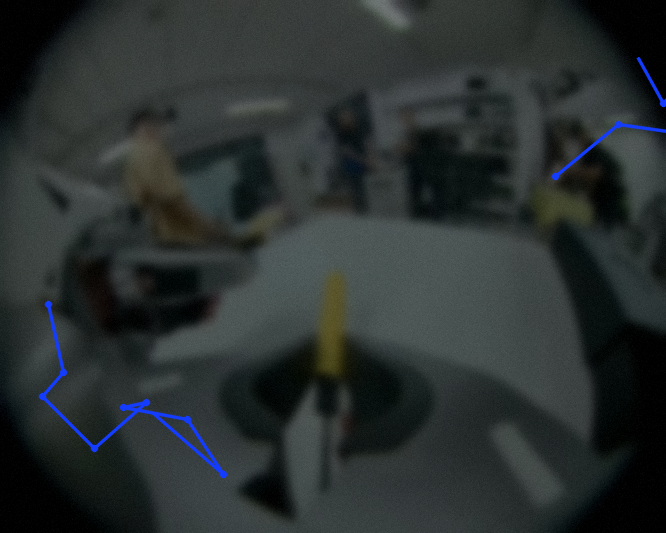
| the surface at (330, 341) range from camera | 10 cm |
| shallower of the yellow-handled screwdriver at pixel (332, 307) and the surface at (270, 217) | the yellow-handled screwdriver at pixel (332, 307) |
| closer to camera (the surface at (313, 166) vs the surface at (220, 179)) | the surface at (220, 179) |
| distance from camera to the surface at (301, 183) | 426 cm |
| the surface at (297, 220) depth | 361 cm |
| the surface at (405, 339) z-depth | 14 cm |
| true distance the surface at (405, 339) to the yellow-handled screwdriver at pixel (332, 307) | 9 cm |
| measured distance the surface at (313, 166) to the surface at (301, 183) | 75 cm |
